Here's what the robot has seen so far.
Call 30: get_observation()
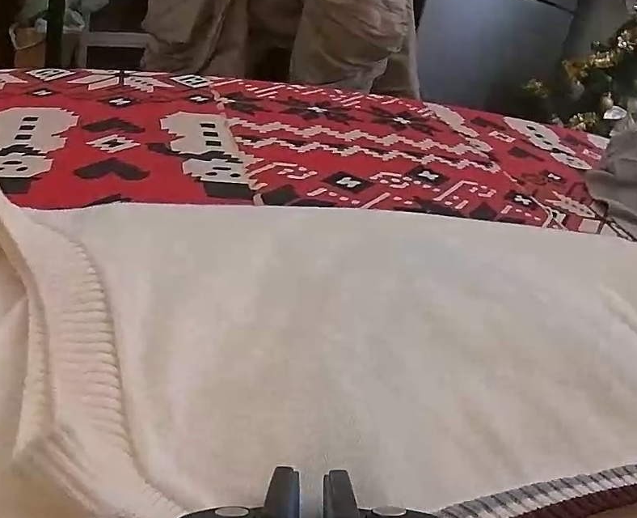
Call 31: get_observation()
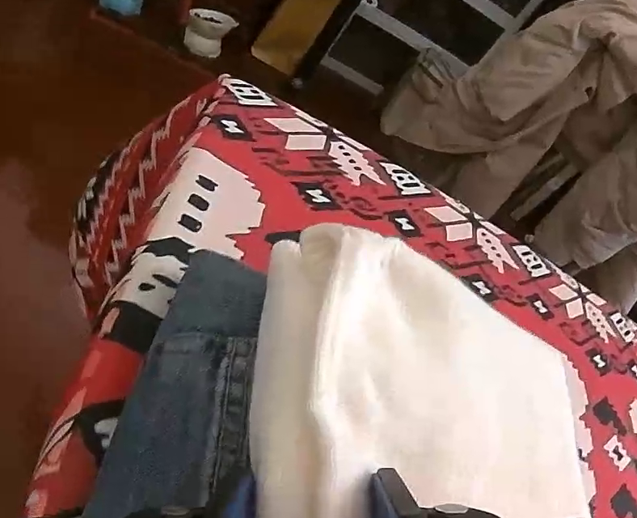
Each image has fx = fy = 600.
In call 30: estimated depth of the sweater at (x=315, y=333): 229 millimeters
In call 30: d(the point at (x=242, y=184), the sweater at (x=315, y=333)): 156 millimeters
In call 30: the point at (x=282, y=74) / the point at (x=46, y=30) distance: 682 millimeters
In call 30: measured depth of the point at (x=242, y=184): 360 millimeters
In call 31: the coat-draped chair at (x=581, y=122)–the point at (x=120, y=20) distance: 1148 millimeters
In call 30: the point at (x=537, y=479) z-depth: 192 millimeters
